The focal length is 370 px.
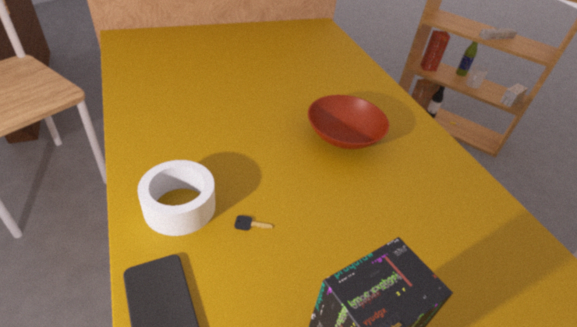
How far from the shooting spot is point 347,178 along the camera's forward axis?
641 mm

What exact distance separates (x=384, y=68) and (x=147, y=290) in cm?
255.6

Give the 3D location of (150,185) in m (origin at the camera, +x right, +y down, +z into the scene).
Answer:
(-0.196, 0.031, 0.534)

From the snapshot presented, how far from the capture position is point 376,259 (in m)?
0.32

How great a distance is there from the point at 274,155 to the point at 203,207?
0.19m

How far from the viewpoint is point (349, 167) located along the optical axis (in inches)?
26.04

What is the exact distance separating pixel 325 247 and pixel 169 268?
0.698 ft

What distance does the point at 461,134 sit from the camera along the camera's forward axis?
216.8 cm

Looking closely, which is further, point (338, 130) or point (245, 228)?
point (338, 130)

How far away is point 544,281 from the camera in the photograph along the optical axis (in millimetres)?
527

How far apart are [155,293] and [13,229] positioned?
1280 millimetres

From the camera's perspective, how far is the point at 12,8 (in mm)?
1817

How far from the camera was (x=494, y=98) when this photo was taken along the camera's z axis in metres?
1.96

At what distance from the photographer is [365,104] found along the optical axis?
2.448 feet

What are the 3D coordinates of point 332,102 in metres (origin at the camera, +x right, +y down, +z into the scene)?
(0.089, -0.123, 0.751)

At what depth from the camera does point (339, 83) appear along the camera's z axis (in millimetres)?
869

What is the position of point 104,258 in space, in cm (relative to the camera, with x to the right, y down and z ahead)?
(-68.8, 35.5, 140.2)

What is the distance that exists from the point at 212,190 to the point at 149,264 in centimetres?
12.6

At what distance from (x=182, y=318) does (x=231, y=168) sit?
0.865 ft
